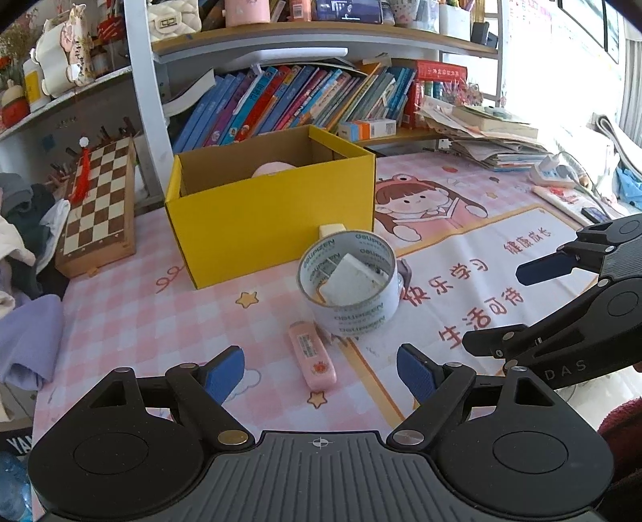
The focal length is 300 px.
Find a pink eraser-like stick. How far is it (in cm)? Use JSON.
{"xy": [313, 355], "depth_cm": 23.9}
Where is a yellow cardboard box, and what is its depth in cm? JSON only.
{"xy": [265, 217], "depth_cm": 31.5}
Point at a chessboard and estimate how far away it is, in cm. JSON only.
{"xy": [100, 205], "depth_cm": 38.8}
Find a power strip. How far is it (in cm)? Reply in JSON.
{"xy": [556, 175], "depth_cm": 52.9}
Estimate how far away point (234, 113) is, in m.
0.554
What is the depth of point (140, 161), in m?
0.519
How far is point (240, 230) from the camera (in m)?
0.313
